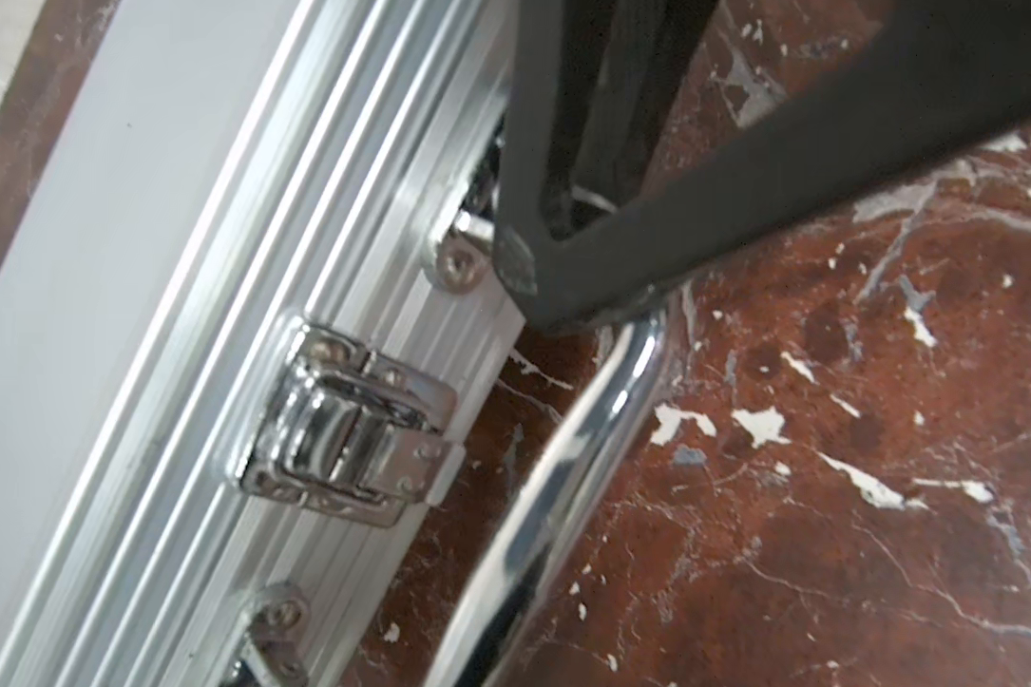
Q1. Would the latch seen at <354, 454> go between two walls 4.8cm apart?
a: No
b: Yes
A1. b

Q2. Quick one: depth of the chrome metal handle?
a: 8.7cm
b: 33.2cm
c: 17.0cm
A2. a

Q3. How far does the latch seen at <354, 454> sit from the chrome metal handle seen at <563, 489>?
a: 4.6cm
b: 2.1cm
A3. a

